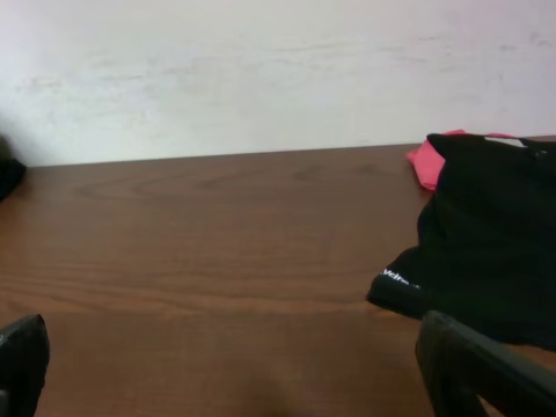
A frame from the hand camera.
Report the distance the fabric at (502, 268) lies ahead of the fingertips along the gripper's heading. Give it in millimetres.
approximately 197 mm
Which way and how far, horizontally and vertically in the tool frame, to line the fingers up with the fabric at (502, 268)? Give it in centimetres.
right: 23.1 cm / down: 10.8 cm
